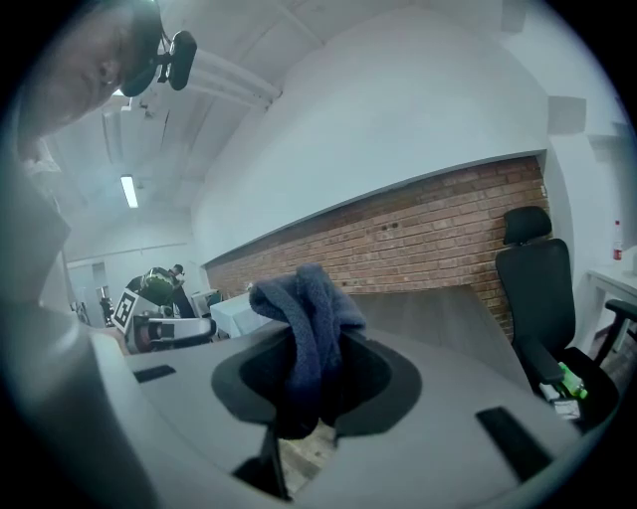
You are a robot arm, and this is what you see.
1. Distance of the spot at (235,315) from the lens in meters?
1.20
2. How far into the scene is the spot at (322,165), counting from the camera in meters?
0.97
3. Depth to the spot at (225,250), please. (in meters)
2.12
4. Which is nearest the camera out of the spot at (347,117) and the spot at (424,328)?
spot at (424,328)
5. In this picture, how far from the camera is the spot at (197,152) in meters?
1.78
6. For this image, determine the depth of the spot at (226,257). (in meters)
2.48
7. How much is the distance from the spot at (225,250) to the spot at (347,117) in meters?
2.27
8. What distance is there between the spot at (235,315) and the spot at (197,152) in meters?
2.56
